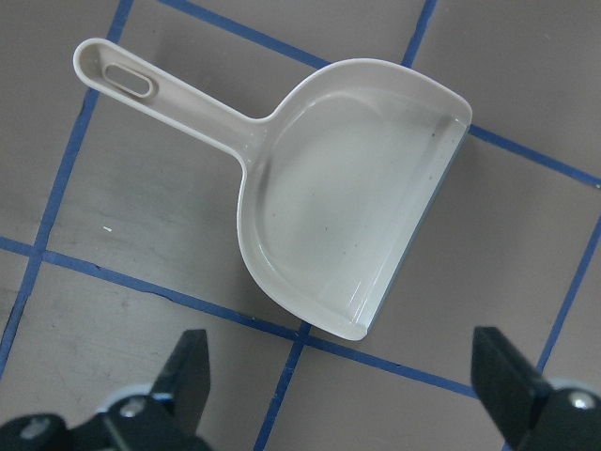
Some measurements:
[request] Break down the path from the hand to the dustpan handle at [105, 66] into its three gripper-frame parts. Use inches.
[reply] left by 5.9, up by 4.5, forward by 6.1
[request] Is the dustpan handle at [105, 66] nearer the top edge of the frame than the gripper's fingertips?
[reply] yes
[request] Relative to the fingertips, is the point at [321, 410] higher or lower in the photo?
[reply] lower
